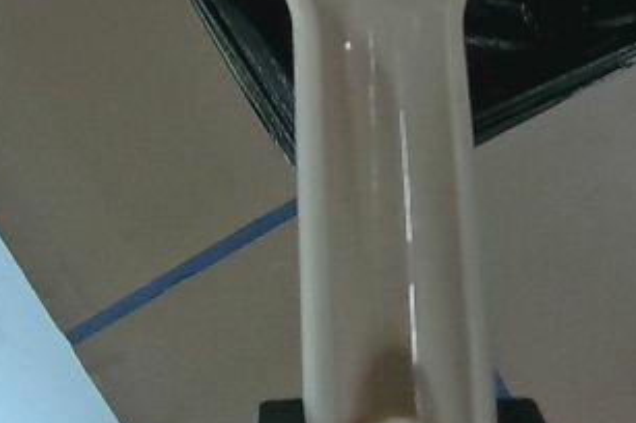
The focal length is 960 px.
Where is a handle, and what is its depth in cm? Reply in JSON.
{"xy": [388, 245], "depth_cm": 15.4}
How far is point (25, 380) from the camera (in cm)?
159.1
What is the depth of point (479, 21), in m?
0.407
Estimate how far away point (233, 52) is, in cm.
43.6
